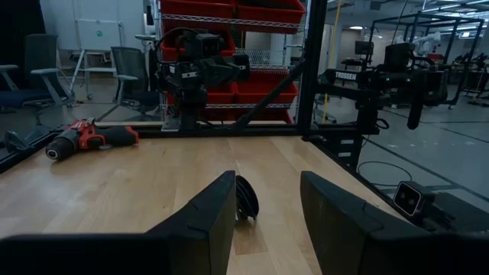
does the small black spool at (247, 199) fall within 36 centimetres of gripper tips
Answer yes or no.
Yes.
